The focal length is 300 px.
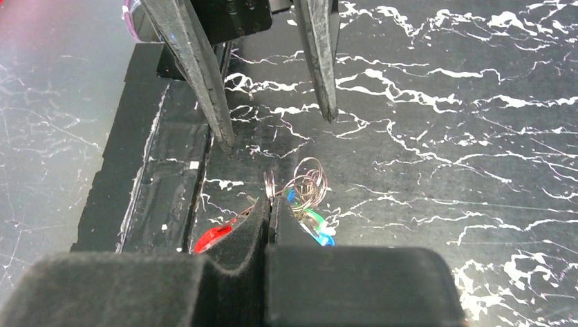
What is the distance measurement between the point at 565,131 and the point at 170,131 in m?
0.447

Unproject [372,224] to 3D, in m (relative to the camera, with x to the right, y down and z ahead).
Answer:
(0.084, 0.062, 0.303)

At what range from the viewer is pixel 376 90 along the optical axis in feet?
1.182

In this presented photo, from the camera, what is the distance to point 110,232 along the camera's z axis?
12.35 inches

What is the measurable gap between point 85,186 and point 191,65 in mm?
294

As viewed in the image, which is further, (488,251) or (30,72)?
(30,72)

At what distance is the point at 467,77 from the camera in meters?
0.360

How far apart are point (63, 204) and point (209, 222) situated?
0.169 metres

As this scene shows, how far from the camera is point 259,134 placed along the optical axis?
1.141 feet

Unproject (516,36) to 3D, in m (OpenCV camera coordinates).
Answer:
(0.288, -0.160, 0.378)

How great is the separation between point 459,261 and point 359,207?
0.106 m

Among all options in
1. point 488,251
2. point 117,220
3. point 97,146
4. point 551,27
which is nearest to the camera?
point 488,251

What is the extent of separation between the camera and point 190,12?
124 mm

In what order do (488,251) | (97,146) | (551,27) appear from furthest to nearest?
(551,27) > (97,146) > (488,251)

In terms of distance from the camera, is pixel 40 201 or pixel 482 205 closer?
pixel 482 205

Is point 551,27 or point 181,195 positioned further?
point 551,27

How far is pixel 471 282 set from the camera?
27.8 cm

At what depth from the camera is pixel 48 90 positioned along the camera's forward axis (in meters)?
0.391

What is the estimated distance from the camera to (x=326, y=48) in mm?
123

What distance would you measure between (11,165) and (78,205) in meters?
0.110

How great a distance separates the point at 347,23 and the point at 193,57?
337 mm

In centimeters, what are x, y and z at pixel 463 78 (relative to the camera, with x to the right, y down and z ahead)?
(21.0, -10.2, 36.0)

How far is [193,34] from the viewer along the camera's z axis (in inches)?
4.78
